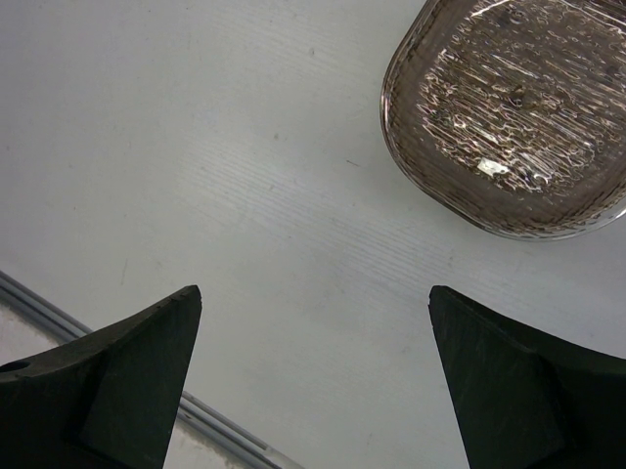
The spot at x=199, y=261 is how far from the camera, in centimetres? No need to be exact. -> 34
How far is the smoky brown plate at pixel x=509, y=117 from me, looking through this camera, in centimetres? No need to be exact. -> 22
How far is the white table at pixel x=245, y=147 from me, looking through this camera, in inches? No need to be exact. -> 12
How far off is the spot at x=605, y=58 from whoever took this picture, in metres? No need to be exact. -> 0.20
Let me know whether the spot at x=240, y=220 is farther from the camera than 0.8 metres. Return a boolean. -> false
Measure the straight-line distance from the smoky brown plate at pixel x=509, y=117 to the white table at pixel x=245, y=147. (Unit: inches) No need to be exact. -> 7
